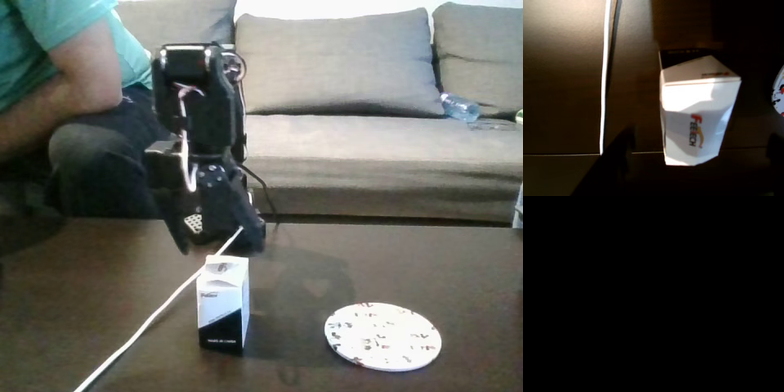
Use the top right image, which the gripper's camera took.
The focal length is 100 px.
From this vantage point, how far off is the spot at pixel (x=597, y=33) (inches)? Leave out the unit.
4.2

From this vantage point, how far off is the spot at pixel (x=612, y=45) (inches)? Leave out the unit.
4.4

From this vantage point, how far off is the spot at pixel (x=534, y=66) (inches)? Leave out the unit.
4.7

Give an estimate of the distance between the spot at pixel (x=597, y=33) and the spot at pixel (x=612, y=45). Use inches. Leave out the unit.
0.7

